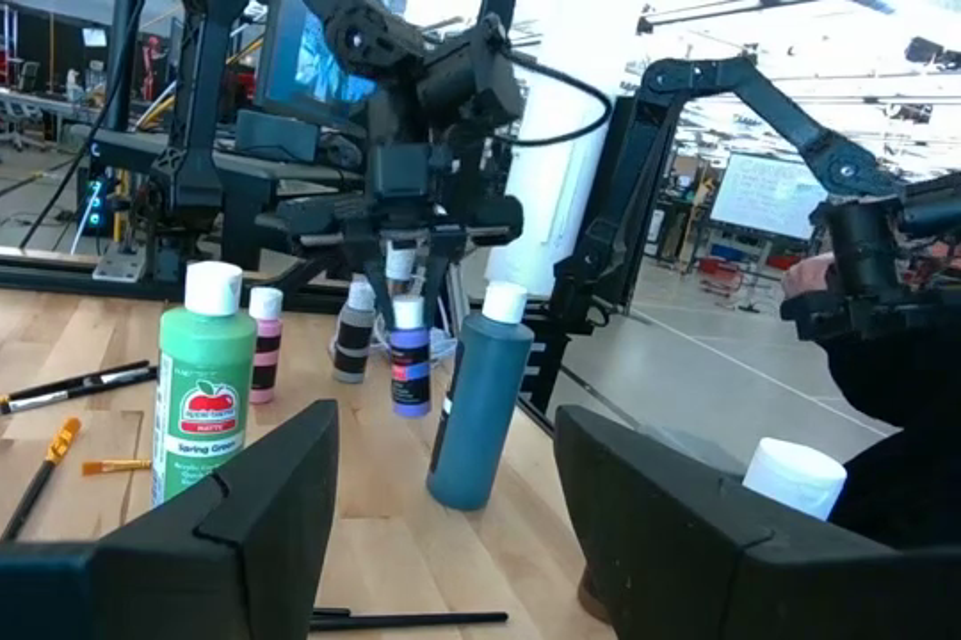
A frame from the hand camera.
Suppose the image is mirrored across its horizontal midline. Is the small pink-banded bottle located at 267,299 then left or right of centre? Answer in JSON. -> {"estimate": "left"}
Which half of the picture would contain the small pink-banded bottle located at 267,299, right or left, after a flip that keeps the left and right edges where they are? Answer in JSON. -> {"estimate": "left"}
Which image half, right or left, should the arm drop a lid in so it is on the other side from the green bottle located at 207,340? Answer in JSON. -> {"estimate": "right"}
